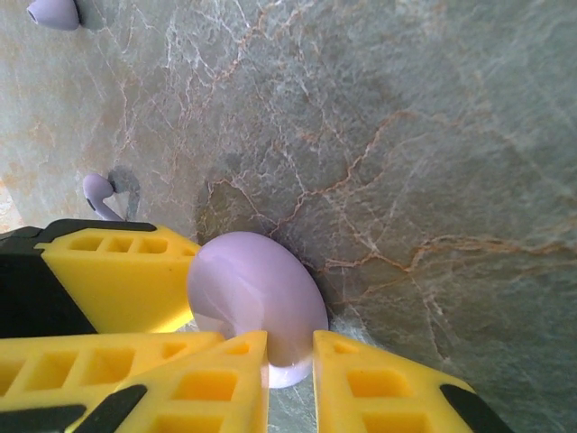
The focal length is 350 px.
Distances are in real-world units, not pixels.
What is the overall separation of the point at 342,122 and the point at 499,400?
0.068m

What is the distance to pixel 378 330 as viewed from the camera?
0.091 meters

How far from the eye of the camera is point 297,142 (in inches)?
3.40

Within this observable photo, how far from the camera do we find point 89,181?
7.22 inches

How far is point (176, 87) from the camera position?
0.114 meters

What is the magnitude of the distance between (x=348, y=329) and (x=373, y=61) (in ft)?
0.230

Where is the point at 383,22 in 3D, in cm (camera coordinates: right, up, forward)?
(1.6, 3.4, 6.1)

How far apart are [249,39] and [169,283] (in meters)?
0.086

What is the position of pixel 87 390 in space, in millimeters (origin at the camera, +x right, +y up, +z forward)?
(-45, -38, 76)

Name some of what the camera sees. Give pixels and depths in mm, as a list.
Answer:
- lilac charging case (257,293): 91 mm

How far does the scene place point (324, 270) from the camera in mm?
97

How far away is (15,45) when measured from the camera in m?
0.219

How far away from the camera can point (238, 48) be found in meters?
0.088

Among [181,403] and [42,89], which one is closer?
[181,403]

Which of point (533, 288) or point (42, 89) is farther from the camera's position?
point (42, 89)

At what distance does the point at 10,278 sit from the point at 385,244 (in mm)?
124

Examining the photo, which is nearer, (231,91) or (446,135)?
(446,135)

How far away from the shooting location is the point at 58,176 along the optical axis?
0.274 metres
